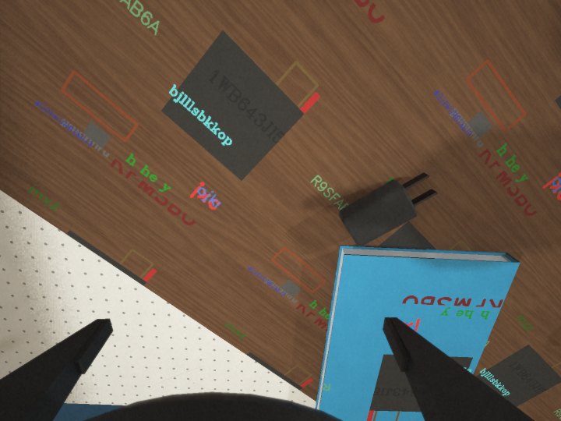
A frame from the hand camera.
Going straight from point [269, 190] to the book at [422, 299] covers 13.3 cm.
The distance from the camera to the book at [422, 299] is 21.3 cm.
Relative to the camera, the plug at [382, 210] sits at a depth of 18.1 cm.
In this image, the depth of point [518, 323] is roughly 23.9 cm.
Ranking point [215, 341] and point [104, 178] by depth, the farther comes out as point [215, 341].
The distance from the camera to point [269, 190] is 19.4 cm.
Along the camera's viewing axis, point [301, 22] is 15.9 cm out.
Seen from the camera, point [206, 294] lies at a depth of 22.5 cm.
